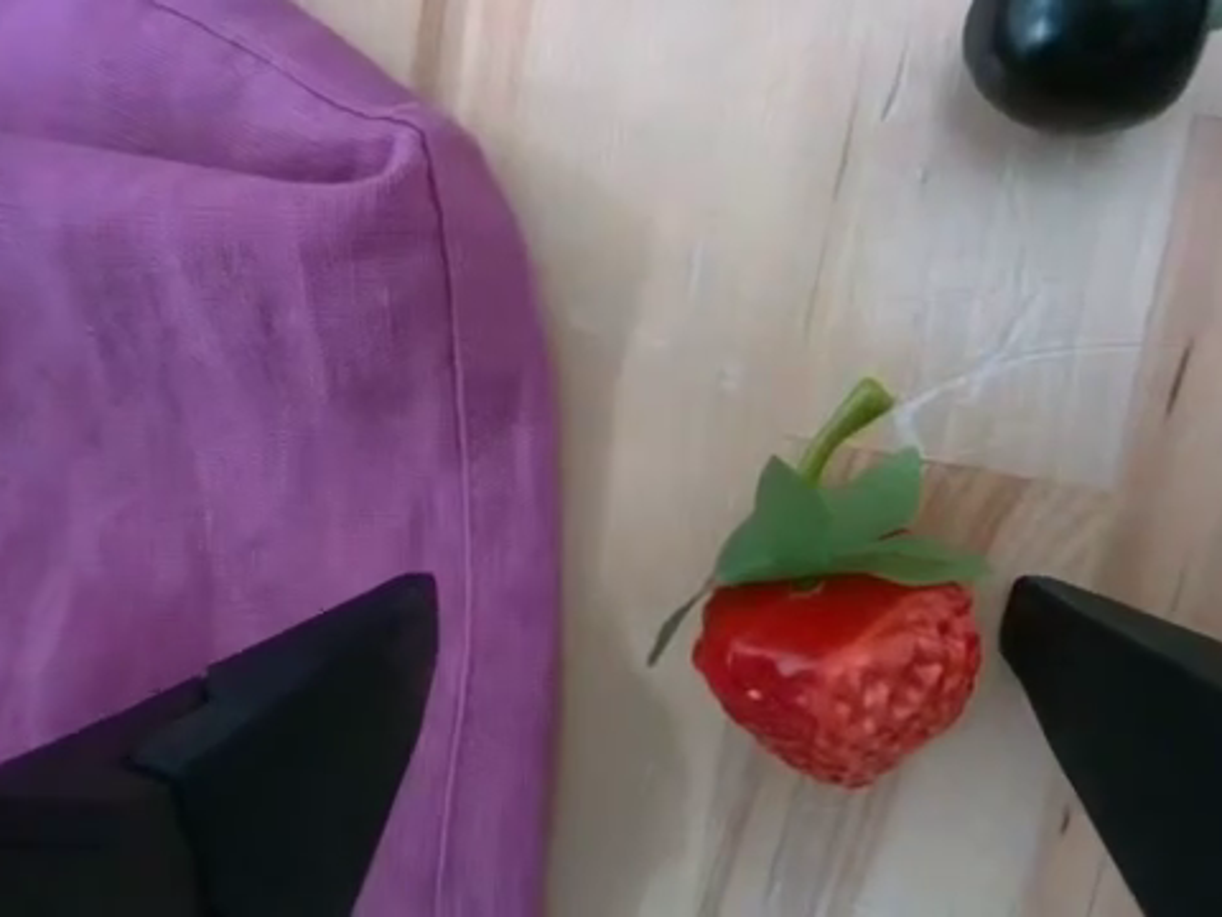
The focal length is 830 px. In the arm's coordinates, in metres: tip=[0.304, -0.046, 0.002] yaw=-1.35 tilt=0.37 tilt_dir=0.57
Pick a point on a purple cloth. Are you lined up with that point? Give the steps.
Purple cloth: at (118, 383)
Spot straight below the gripper: (732, 610)
Gap right in the picture ≈ -0.082 m
Gap up in the picture ≈ 0.031 m
Picture right, in the arm's axes = (cos(yaw), sin(yaw)) = (cos(-1.35), sin(-1.35)) = (0.219, -0.976)
Picture up, in the arm's axes = (-sin(yaw), cos(yaw)) = (0.976, 0.219)
Move = gap right × picture right + gap up × picture up = -0.082 × (0.219, -0.976) + 0.031 × (0.976, 0.219) = (0.012, 0.087) m
New position = tip + move = (0.304, -0.046) + (0.012, 0.087) = (0.316, 0.041) m
Length of the move = √(0.012² + 0.087²) = 0.088 m
Lined up (within 0.02 m)? 0.088 ≥ 0.02, so no
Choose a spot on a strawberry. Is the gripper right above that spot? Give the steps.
Strawberry: at (833, 661)
Spot straight below the gripper: (732, 610)
Gap right in the picture ≈ 0.012 m
Gap up in the picture ≈ -0.004 m
Picture right, in the arm's axes = (cos(yaw), sin(yaw)) = (cos(-1.35), sin(-1.35)) = (0.219, -0.976)
Picture up, in the arm's axes = (-sin(yaw), cos(yaw)) = (0.976, 0.219)
Move = gap right × picture right + gap up × picture up = 0.012 × (0.219, -0.976) + (-0.004) × (0.976, 0.219) = (-0.001, -0.013) m
New position = tip + move = (0.304, -0.046) + (-0.001, -0.013) = (0.303, -0.059) m
Length of the move = √((-0.001)² + (-0.013)²) = 0.013 m
Lined up (within 0.02 m)? 0.013 < 0.02, so yes
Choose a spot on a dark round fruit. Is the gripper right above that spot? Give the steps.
Dark round fruit: at (1088, 59)
Spot straight below the gripper: (732, 610)
Gap right in the picture ≈ 0.043 m
Gap up in the picture ≈ 0.066 m
Picture right, in the arm's axes = (cos(yaw), sin(yaw)) = (cos(-1.35), sin(-1.35)) = (0.219, -0.976)
Picture up, in the arm's axes = (-sin(yaw), cos(yaw)) = (0.976, 0.219)
Move = gap right × picture right + gap up × picture up = 0.043 × (0.219, -0.976) + 0.066 × (0.976, 0.219) = (0.074, -0.028) m
New position = tip + move = (0.304, -0.046) + (0.074, -0.028) = (0.378, -0.074) m
Length of the move = √(0.074² + (-0.028)²) = 0.079 m
Lined up (within 0.02 m)? 0.079 ≥ 0.02, so no
